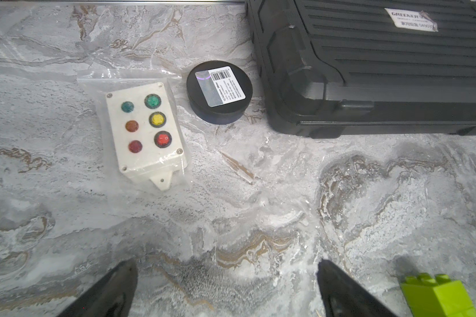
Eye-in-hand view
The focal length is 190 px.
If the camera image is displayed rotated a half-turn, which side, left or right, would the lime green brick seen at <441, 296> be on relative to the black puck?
Left
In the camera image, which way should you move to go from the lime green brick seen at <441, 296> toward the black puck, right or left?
Left
